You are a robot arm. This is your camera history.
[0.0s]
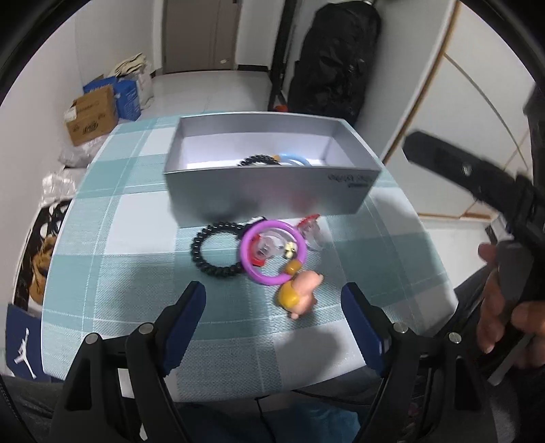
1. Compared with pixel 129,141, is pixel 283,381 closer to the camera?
Yes
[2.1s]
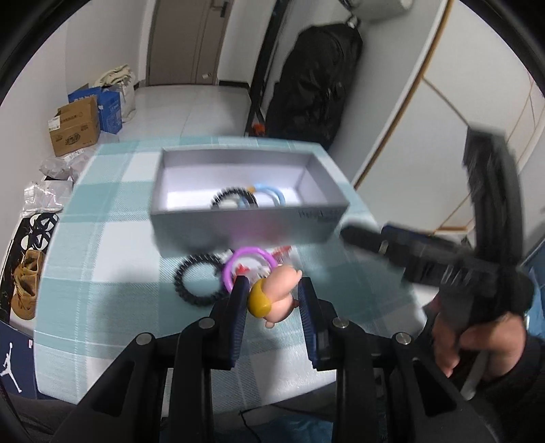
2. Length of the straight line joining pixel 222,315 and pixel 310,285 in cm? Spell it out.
Five centimetres
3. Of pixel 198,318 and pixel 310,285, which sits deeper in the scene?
Pixel 198,318
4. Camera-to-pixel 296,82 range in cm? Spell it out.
Forty-three centimetres
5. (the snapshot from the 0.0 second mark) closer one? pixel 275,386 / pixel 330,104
Pixel 275,386
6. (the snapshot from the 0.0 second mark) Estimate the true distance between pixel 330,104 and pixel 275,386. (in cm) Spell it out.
Fifty-seven centimetres
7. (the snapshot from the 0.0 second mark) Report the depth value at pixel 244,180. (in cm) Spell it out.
Fifteen centimetres
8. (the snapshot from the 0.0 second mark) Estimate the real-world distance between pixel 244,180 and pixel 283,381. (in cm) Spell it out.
Fourteen centimetres
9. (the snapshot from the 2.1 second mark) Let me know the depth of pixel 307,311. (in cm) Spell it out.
Nine centimetres
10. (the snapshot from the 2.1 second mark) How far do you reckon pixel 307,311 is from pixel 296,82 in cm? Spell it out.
Fifty-four centimetres
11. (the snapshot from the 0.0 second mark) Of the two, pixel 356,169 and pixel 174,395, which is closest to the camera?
Pixel 174,395
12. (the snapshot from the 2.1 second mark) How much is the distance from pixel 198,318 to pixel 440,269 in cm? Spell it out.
Eighteen centimetres
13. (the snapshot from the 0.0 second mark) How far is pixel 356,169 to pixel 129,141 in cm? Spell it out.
Thirty-one centimetres
